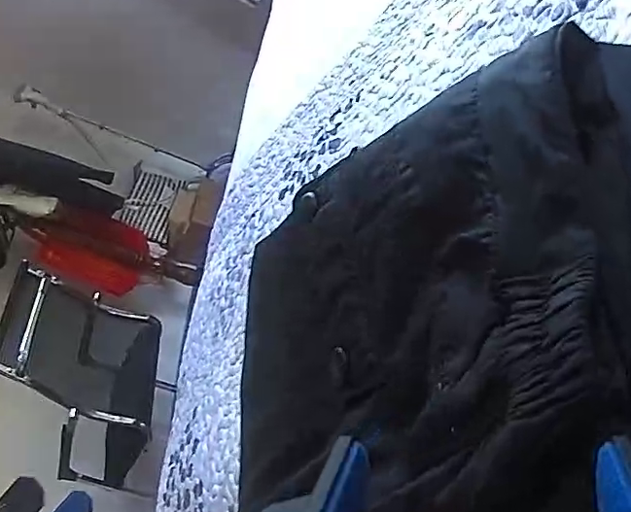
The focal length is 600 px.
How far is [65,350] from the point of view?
1.965 metres

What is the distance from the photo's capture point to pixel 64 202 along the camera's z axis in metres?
2.310

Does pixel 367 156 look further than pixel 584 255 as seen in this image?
Yes

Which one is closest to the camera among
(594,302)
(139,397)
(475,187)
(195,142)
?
(594,302)

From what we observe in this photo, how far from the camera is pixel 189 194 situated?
2933 millimetres

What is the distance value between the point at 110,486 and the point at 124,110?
184.7cm

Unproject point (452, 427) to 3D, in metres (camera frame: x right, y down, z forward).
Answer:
(0.046, 0.059, 0.196)

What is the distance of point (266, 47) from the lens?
146.8cm

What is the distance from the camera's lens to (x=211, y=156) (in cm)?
322.3

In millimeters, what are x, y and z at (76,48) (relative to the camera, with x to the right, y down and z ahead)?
(-1243, -1023, 2693)

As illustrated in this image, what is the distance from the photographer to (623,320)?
16.7 cm

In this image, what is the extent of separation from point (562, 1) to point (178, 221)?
2.576 meters

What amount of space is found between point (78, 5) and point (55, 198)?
0.980 m

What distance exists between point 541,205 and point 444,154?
0.053m

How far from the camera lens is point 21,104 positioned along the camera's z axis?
2.793 m

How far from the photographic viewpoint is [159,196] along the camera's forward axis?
9.517ft

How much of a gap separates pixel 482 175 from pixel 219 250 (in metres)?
0.921

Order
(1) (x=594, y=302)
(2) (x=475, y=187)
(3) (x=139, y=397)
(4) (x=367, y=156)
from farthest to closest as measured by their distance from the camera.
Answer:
(3) (x=139, y=397)
(4) (x=367, y=156)
(2) (x=475, y=187)
(1) (x=594, y=302)

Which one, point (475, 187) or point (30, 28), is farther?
point (30, 28)

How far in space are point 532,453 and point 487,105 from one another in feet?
0.414

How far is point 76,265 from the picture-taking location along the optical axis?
242.6 centimetres

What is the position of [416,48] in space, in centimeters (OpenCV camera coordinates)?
(9.8, -22.5, 61.1)

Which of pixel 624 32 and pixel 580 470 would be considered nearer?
pixel 580 470
